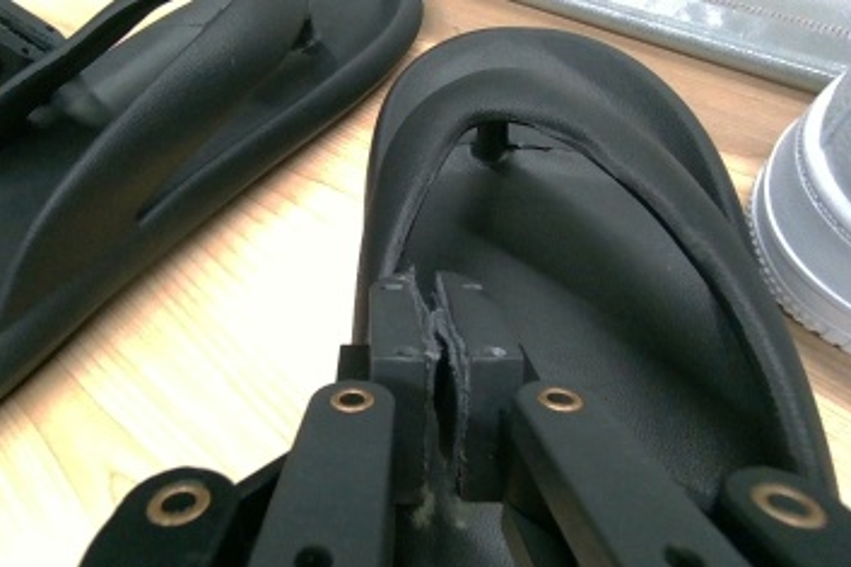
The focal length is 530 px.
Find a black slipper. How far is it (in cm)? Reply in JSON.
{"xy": [97, 158], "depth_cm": 16.3}
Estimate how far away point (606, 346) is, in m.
0.140
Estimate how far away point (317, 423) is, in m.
0.066
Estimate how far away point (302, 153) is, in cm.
22.0
